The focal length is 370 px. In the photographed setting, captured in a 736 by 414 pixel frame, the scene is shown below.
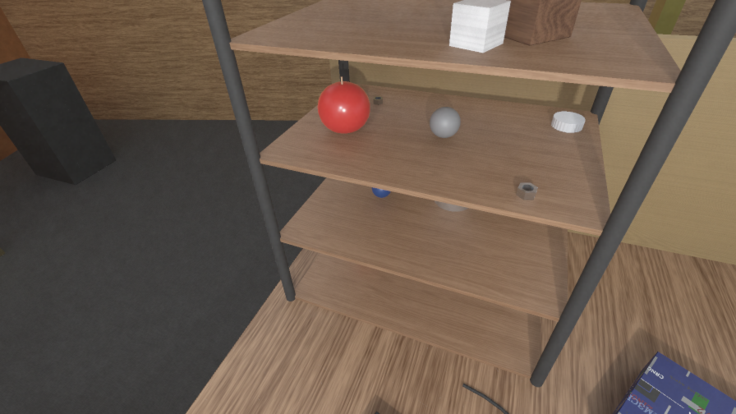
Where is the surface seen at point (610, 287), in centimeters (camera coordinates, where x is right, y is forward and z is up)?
(45.3, 69.1, -14.9)

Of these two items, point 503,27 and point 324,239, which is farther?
point 324,239

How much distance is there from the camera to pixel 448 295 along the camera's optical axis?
2.235ft

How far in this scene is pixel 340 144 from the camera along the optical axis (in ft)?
1.729

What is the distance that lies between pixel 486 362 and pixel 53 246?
261.1 cm

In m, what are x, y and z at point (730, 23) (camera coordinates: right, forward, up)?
(0.234, 0.240, 0.119)

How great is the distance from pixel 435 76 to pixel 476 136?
0.235 metres

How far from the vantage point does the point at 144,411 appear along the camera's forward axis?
144.5 centimetres

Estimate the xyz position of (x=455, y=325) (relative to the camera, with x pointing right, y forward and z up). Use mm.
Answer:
(149, 632, -202)

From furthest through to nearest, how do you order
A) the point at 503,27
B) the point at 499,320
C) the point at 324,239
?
the point at 499,320 > the point at 324,239 > the point at 503,27

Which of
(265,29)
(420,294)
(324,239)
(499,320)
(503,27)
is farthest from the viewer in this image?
(420,294)

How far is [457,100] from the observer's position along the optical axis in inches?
24.72

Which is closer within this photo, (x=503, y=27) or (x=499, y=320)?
(x=503, y=27)

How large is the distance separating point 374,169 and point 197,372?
1.503m

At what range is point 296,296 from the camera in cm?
69.1

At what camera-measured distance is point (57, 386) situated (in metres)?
1.534

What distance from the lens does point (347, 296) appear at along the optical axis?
2.258 ft

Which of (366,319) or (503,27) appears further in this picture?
(366,319)

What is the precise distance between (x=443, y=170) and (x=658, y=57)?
0.229 m

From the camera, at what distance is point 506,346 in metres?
0.599

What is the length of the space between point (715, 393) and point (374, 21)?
652mm

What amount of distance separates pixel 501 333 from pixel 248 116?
51.7cm

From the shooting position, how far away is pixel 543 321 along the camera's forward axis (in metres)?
0.640
